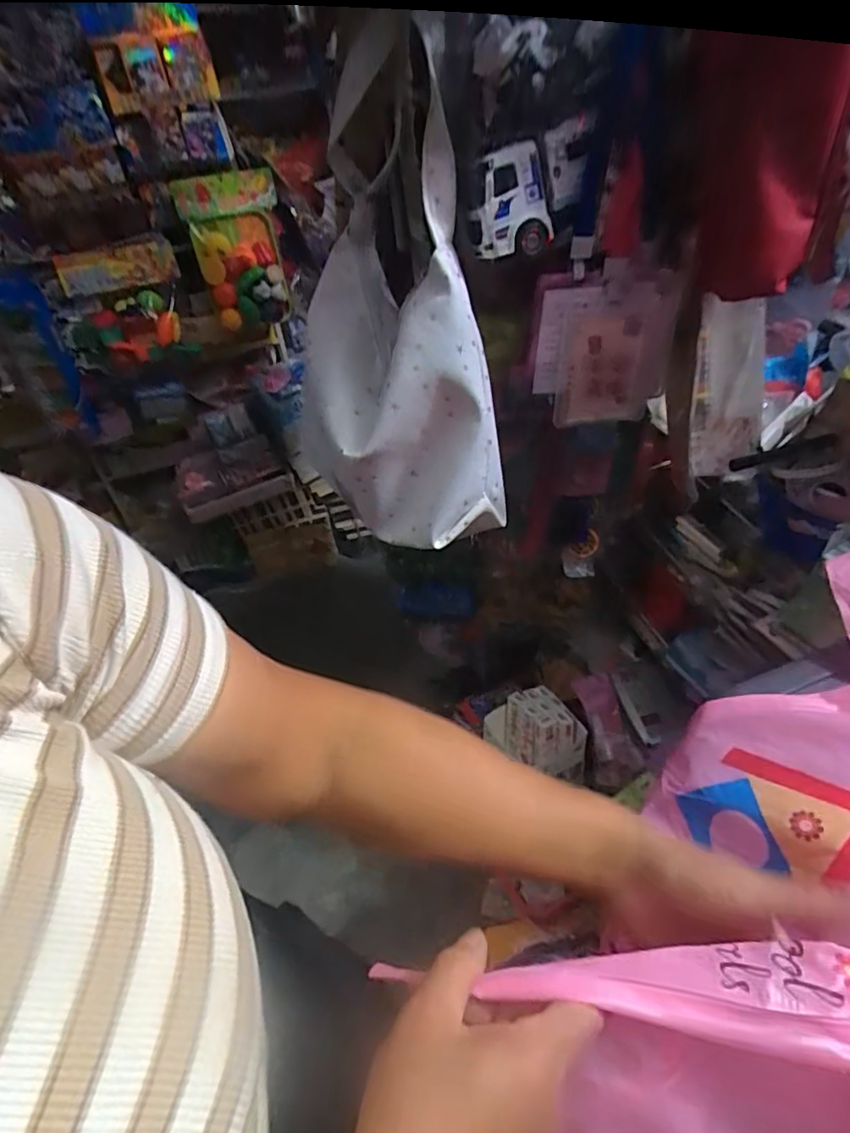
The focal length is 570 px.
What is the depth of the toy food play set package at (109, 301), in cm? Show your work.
Edges: (134, 238), (133, 366)
Physical span ≈ 29.2 cm
Span in pixels = √((134 - 133)² + (366 - 238)²) = 128 px
Distance from the camera = focal length × physical span / span in pixels = 570 × 29.2 / 128 = 130.0 cm
